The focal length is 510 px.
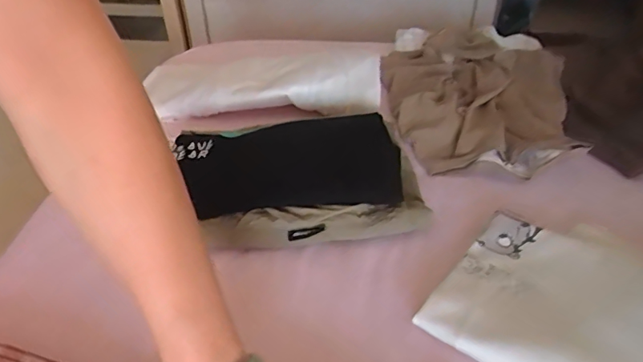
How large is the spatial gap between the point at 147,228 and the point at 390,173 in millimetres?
292

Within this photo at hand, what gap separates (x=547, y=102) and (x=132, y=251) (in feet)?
1.877

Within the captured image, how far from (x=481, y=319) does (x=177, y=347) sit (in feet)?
0.778

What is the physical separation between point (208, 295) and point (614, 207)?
417 mm

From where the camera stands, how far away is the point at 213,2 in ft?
4.229

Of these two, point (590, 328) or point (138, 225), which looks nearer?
point (138, 225)

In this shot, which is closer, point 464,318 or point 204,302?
point 204,302

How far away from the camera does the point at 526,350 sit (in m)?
0.381

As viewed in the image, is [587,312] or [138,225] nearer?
[138,225]

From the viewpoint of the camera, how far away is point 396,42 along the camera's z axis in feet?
2.855

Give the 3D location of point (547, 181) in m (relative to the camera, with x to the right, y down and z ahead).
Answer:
(0.253, 0.000, 0.569)

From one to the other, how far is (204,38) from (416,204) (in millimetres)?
960

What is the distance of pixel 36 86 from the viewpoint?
253mm

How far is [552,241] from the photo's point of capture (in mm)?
486

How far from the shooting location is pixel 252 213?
0.498 meters

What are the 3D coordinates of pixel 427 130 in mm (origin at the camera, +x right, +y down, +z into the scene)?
(134, -64, 640)

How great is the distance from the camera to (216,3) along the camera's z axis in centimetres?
129.3

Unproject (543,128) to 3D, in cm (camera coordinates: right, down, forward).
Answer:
(26.9, -6.4, 61.7)

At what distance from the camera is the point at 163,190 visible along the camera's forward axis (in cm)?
29.6

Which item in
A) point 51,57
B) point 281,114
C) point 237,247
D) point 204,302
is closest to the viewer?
point 51,57

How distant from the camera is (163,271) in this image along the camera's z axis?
30.4 cm

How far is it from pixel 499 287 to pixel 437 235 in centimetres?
7.7

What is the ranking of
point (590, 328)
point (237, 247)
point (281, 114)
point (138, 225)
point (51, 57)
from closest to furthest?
point (51, 57) < point (138, 225) < point (590, 328) < point (237, 247) < point (281, 114)
